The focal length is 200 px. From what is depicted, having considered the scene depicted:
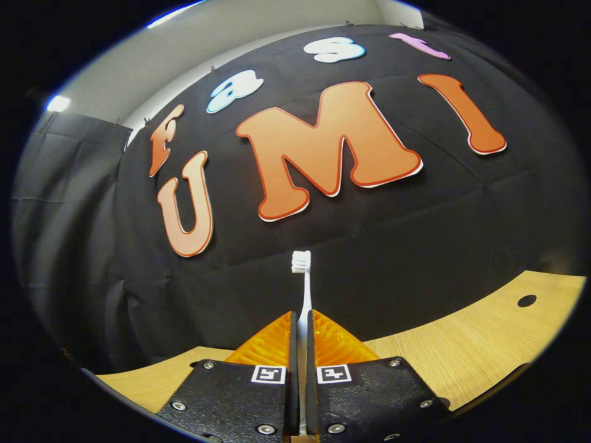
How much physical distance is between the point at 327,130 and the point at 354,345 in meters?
0.375

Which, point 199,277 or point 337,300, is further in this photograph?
point 199,277

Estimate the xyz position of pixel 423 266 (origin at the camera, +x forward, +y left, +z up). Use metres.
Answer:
(0.297, -0.235, -0.091)

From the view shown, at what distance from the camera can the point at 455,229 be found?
0.274 m

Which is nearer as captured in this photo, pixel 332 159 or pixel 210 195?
pixel 332 159

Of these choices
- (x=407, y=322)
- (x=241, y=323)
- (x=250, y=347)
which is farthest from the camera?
(x=241, y=323)

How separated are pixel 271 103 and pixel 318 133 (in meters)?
0.166

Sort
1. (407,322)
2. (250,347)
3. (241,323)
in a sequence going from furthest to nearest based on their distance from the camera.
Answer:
(241,323) → (407,322) → (250,347)

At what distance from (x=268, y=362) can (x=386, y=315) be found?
0.343 meters

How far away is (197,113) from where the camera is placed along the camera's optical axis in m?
0.484

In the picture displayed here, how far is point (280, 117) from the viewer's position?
1.212 ft

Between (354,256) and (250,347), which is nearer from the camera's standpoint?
(250,347)

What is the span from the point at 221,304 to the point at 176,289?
0.586ft

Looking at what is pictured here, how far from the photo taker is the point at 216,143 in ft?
1.424

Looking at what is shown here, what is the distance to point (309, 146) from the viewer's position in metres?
0.349

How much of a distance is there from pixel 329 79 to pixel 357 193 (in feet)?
1.065

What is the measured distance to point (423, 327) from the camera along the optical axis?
314mm

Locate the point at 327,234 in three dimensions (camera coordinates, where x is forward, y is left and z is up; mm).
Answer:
(351, -58, -27)

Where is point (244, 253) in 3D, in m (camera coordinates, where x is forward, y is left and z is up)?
(0.408, 0.110, -0.078)

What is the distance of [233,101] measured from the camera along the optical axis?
1.414ft

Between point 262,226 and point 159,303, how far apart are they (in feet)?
1.604

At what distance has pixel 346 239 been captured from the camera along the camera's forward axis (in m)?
0.341

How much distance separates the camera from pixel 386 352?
282 mm
